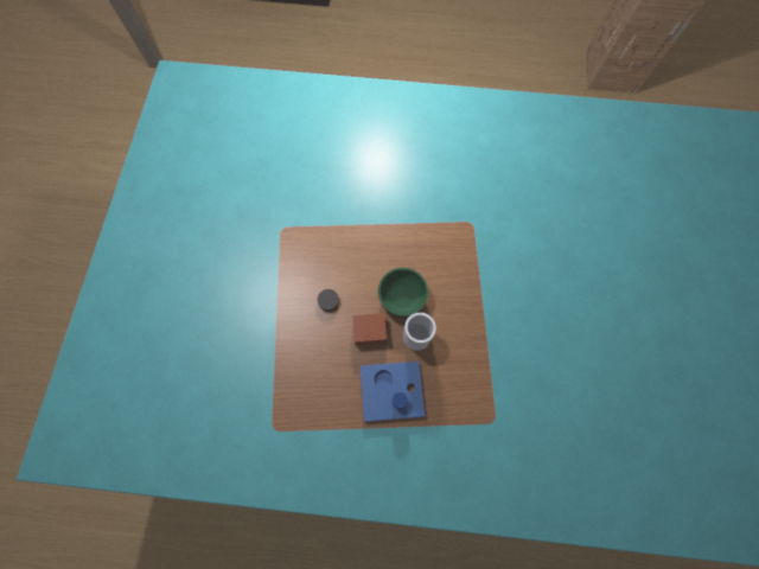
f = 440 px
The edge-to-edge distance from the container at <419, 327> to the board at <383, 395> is 24mm.
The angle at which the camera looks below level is 71 deg.
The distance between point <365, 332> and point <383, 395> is 127mm.
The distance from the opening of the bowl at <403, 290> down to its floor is 36mm.
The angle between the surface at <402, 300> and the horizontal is 1 deg.
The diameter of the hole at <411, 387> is 17mm.
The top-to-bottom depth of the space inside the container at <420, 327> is 77mm.
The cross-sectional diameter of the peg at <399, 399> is 29mm.
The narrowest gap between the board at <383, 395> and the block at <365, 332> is 45mm.
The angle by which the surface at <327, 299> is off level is 0 deg.
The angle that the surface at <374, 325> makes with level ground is 0 deg.
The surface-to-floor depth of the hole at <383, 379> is 11mm.
